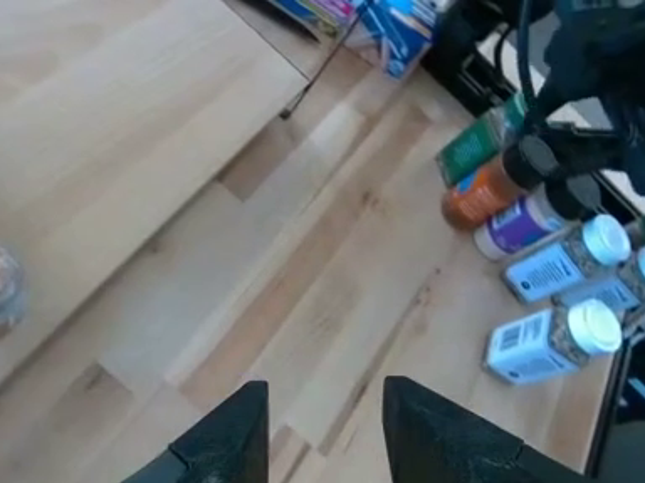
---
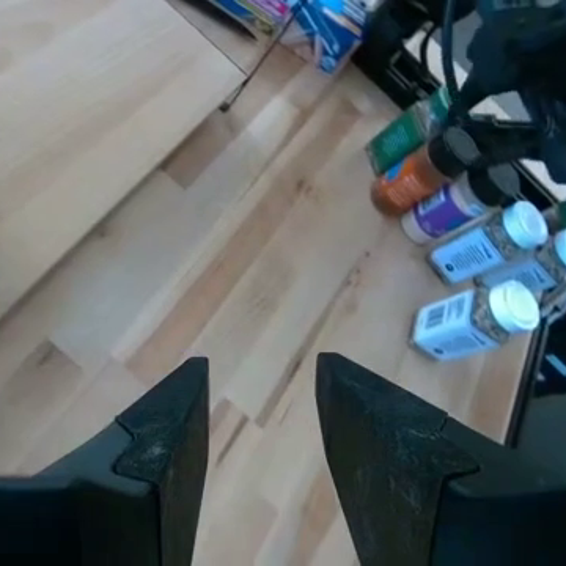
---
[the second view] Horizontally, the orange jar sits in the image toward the right.
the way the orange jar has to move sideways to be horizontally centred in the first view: left.
